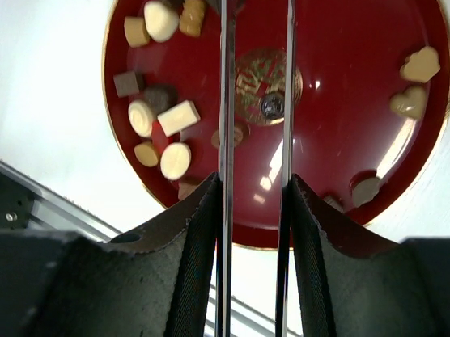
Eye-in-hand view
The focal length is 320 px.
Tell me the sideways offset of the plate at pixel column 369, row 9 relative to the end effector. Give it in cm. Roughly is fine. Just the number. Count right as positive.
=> +9
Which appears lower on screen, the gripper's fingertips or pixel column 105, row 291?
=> pixel column 105, row 291
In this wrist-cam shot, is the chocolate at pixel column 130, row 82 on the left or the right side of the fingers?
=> left
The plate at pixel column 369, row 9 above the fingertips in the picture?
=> yes
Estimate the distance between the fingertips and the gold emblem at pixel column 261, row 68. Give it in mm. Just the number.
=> 160
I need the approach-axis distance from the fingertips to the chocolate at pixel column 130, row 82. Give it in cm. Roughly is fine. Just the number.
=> 15
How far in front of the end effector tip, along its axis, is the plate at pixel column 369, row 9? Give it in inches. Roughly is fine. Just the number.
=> 7
